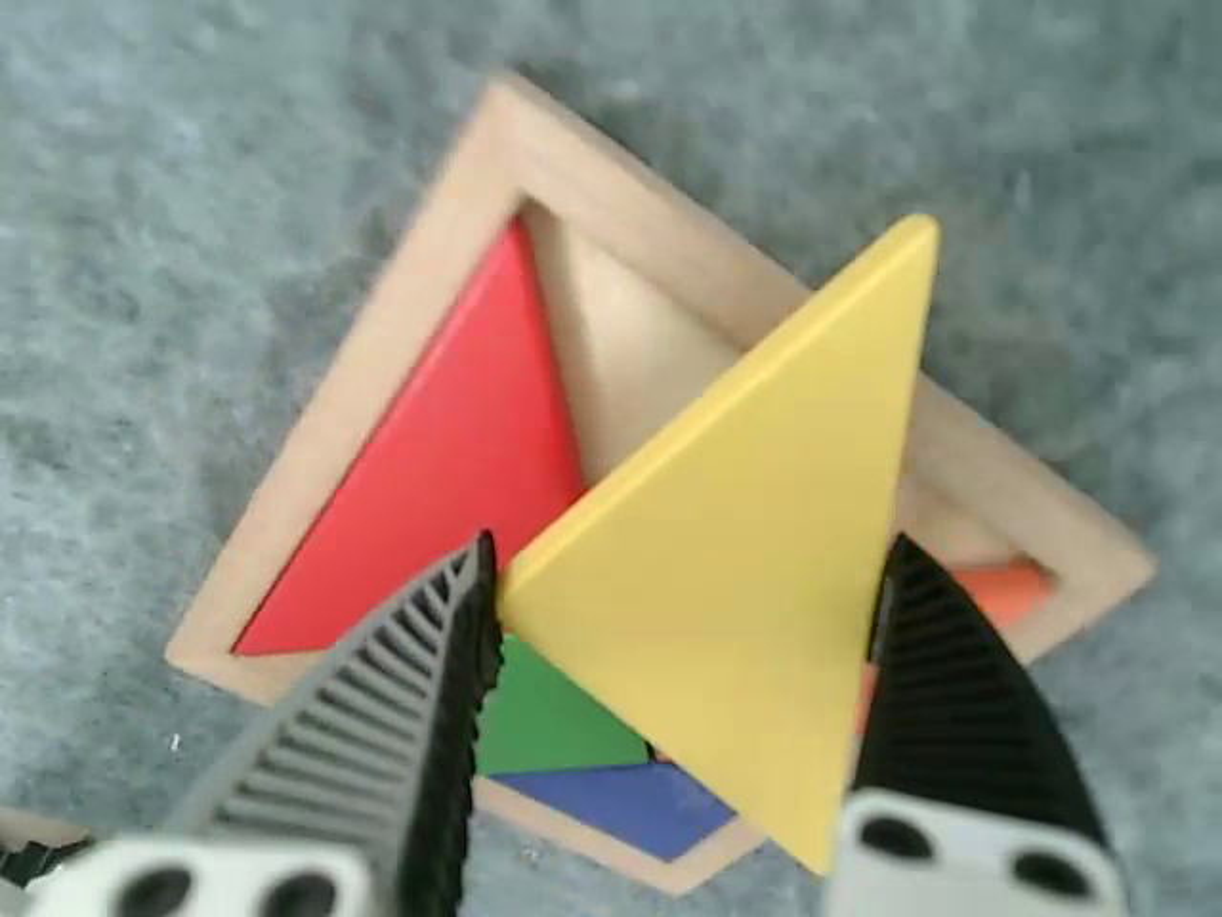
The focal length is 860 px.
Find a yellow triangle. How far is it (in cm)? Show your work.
Location: (697, 593)
Endpoints: (586, 495), (884, 545)
Apparent span = sqrt((884 - 586)^2 + (545 - 495)^2) = 302 px
True span ≈ 3.7 cm
Depth = focal length * true span / apparent span = 860 * 3.7 / 302 = 10.5 cm
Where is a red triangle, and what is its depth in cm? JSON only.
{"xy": [472, 447], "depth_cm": 12.9}
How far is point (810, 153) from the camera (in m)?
0.113
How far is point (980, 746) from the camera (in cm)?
8.3
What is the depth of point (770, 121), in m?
0.111
